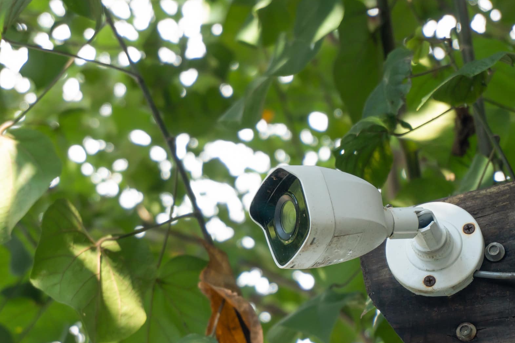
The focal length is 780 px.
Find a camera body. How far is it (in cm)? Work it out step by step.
Position in the image: (318, 215)
Opposite edges: (250, 207), (390, 224)
Size in the image = √((390 - 250)² + (224 - 207)²) = 141 px
Physical size ≈ 8.2 cm
Depth = focal length × physical size / size in the image = 780 × 8.2 / 141 = 45.4 cm
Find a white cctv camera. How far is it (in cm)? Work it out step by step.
Position in the image: (362, 226)
Opposite edges: (253, 199), (481, 259)
Size in the image = √((481 - 253)² + (259 - 199)²) = 236 px
Physical size ≈ 14.2 cm
Depth = focal length × physical size / size in the image = 780 × 14.2 / 236 = 46.9 cm
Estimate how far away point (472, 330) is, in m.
0.48
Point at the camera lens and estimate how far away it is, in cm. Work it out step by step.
Position in the image: (286, 217)
Opposite edges: (285, 240), (287, 195)
Size in the image = √((287 - 285)² + (240 - 195)²) = 45 px
Physical size ≈ 2.8 cm
Depth = focal length × physical size / size in the image = 780 × 2.8 / 45 = 48.5 cm
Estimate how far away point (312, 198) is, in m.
0.44
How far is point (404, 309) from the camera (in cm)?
50.2
